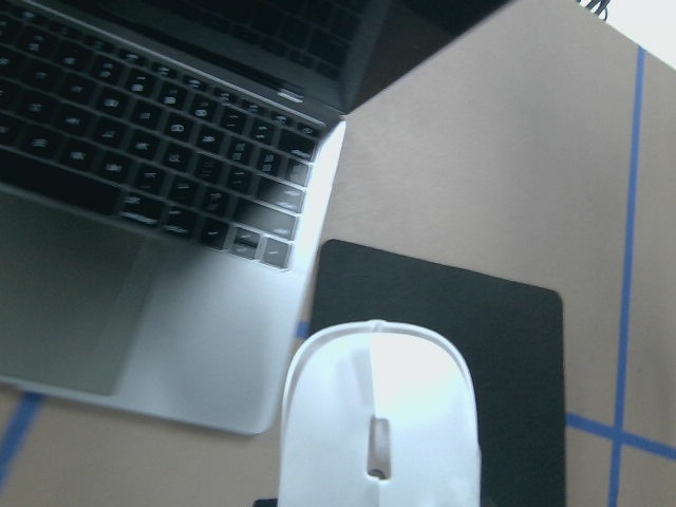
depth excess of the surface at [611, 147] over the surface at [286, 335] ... 170 millimetres
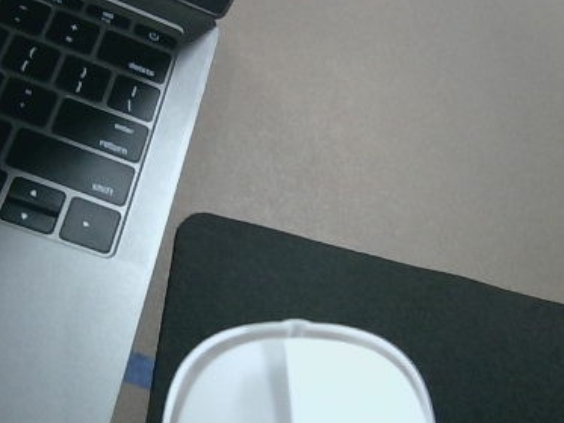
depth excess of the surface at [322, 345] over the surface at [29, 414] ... 46 millimetres
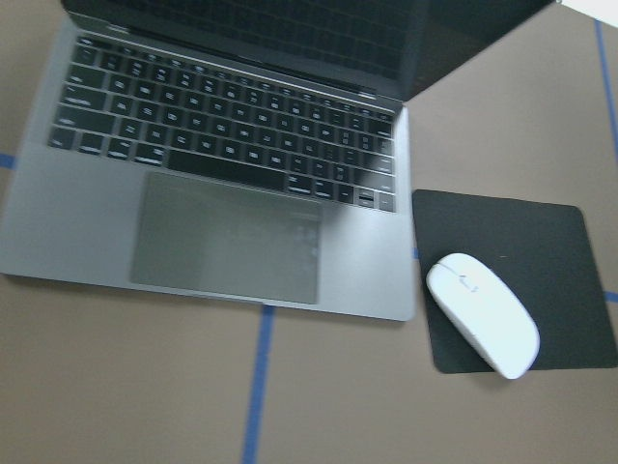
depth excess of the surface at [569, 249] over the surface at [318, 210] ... 84 millimetres
